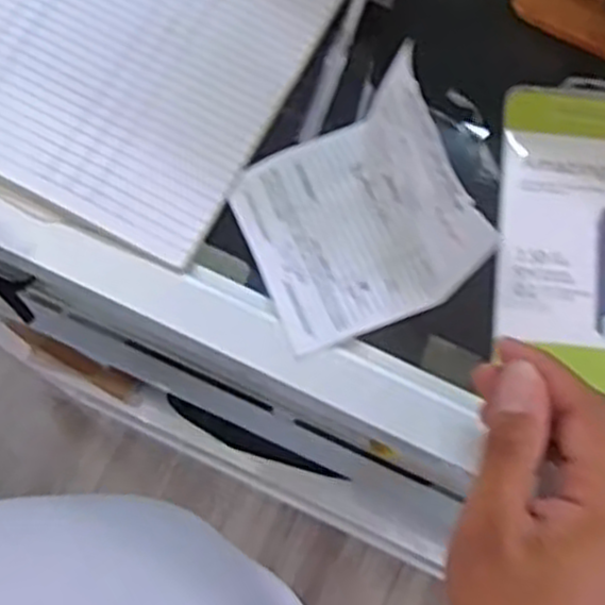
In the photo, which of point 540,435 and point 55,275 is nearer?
point 540,435

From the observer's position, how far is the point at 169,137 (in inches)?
17.58

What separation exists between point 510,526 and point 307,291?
0.165m

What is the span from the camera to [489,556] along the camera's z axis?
0.317 metres

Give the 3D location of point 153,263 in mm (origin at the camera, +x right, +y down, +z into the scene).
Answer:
(-76, -20, 430)

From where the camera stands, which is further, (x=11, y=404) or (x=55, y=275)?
(x=11, y=404)

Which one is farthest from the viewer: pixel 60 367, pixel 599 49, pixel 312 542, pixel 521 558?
pixel 312 542

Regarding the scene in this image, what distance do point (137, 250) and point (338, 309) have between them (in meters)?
0.107

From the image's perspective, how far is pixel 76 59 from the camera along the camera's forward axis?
0.454 metres

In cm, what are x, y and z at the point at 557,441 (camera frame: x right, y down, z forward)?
(10.2, 5.6, 33.0)

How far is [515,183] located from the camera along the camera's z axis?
446 mm

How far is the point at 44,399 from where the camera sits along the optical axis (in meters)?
1.468

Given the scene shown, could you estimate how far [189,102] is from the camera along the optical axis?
454 mm

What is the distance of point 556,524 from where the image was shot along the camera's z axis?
0.319 meters

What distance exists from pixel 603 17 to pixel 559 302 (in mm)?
162

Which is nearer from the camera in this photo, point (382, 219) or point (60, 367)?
point (382, 219)

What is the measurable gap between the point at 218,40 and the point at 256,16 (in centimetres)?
2.6

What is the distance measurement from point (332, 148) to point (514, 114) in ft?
0.336

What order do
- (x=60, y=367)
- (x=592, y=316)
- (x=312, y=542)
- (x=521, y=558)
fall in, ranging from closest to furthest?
(x=521, y=558) → (x=592, y=316) → (x=60, y=367) → (x=312, y=542)

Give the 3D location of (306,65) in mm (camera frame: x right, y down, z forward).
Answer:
(2, -129, 465)

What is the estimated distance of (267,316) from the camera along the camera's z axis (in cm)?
42.4

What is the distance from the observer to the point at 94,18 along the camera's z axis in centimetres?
46.3

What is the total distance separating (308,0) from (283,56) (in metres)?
0.036
